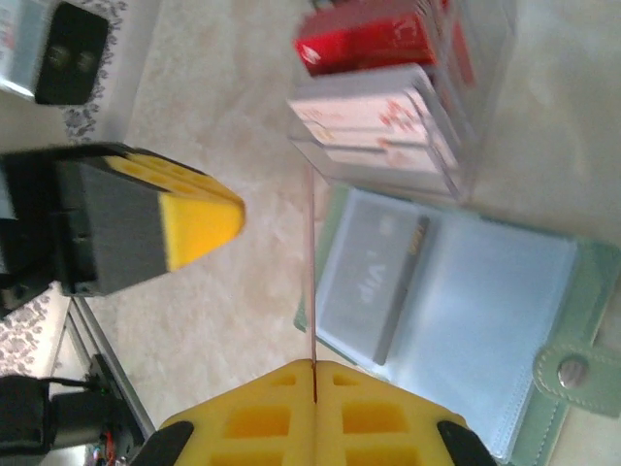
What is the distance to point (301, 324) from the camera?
0.852ft

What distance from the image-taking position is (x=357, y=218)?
0.235 meters

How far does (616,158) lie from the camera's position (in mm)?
156

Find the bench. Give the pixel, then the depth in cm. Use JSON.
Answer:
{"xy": [233, 320], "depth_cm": 32.9}

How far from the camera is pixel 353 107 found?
0.644 ft

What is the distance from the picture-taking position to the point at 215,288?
0.358 m

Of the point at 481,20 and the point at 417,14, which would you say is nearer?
the point at 417,14

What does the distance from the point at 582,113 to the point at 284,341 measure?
0.730 feet

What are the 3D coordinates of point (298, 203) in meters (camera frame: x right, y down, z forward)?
(-0.009, -0.026, 0.293)

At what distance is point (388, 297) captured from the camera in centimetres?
21.0

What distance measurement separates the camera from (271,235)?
31.2cm

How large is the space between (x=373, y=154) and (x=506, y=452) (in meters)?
0.154

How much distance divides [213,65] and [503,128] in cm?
35.5

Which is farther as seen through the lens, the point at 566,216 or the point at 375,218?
the point at 375,218

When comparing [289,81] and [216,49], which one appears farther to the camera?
[216,49]

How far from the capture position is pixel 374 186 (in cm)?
23.9

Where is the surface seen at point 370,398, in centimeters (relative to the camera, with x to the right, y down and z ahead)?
(1.1, 3.0, 7.2)

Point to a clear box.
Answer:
(475, 146)

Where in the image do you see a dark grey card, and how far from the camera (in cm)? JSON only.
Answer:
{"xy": [374, 282], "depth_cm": 21.8}

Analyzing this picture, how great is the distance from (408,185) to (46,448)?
0.466 meters

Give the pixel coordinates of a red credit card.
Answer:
(310, 262)

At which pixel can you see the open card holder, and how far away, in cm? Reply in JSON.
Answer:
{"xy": [495, 311], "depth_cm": 16.8}
